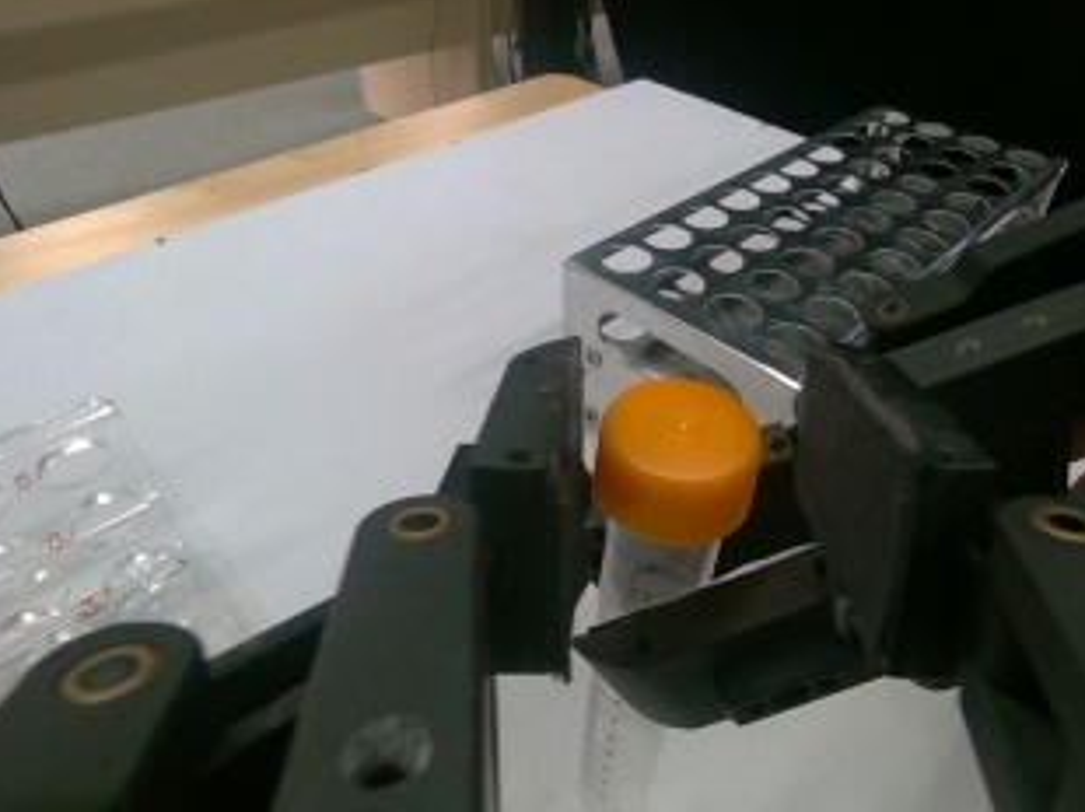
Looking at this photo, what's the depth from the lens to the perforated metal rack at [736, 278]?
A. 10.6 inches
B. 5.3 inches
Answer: A. 10.6 inches
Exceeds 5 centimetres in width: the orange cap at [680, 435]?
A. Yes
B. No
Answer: B. No
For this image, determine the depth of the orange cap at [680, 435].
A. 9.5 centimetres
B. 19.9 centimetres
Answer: A. 9.5 centimetres
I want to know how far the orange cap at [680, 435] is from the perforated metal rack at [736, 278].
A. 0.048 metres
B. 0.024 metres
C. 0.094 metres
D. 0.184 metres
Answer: D. 0.184 metres
